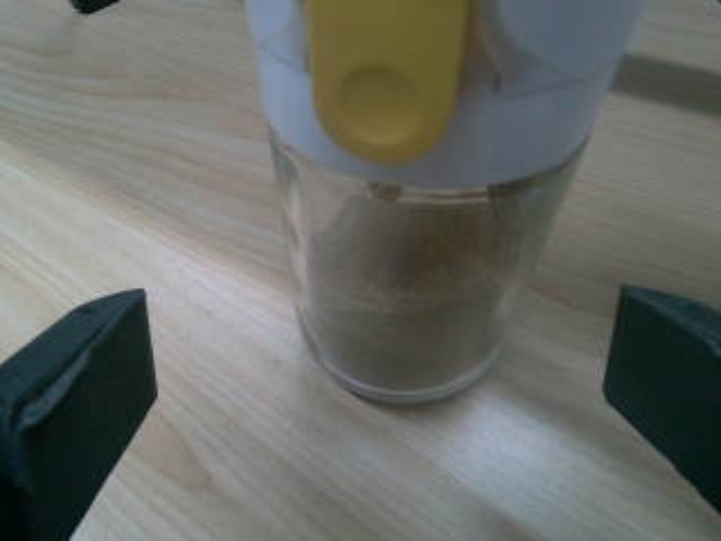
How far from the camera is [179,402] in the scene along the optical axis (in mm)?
140

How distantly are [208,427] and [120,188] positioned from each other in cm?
11.7

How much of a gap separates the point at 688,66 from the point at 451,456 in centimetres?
25.9

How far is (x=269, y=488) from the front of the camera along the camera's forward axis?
12.5 cm

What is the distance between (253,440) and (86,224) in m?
0.114

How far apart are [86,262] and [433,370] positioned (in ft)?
0.430

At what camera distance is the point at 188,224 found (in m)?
0.188

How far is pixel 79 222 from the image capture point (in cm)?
18.7

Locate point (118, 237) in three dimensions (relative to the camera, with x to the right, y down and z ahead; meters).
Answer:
(-0.092, -0.012, 0.181)

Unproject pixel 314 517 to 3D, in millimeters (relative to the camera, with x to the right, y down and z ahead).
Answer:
(-12, 61, 121)

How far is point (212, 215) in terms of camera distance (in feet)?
0.628

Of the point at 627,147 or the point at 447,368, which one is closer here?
the point at 447,368

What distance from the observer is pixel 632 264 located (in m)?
0.177

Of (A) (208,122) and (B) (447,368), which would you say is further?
(A) (208,122)

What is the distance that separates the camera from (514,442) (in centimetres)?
13.4

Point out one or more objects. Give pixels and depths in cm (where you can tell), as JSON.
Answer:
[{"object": "glass jar", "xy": [420, 296]}, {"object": "wooden counter", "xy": [61, 190], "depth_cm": 19.8}]

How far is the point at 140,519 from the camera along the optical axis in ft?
0.390
